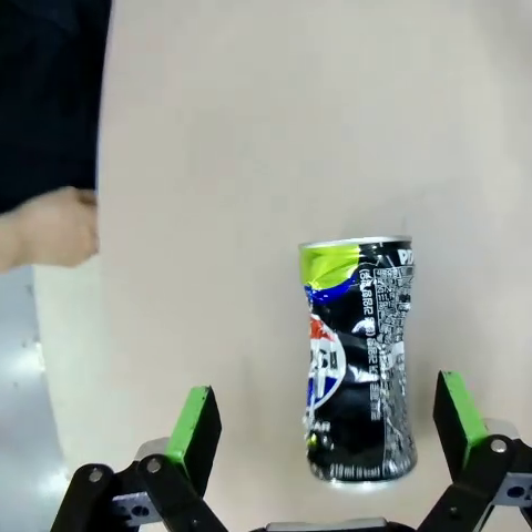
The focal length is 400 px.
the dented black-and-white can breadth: 4 cm.
